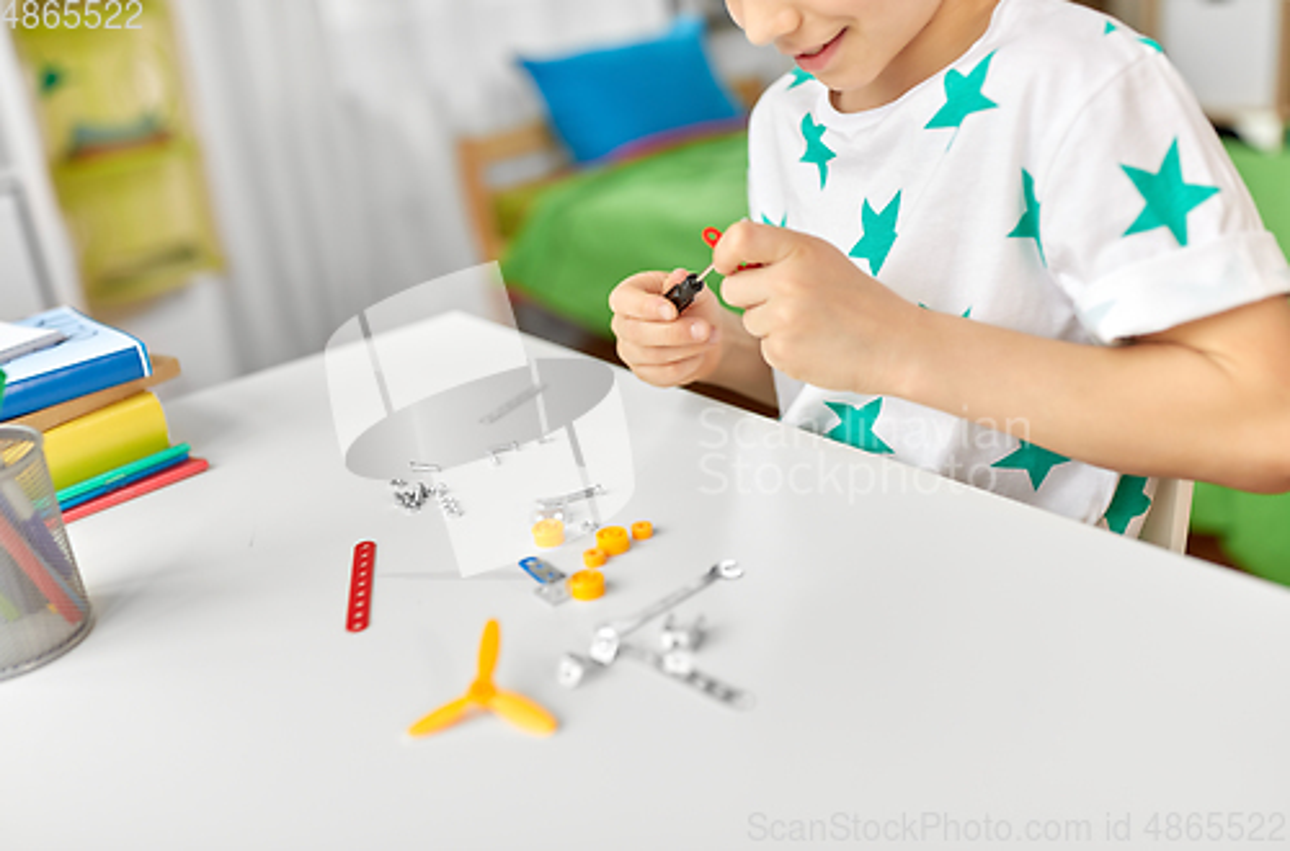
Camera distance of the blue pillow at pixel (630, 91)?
13.4 ft
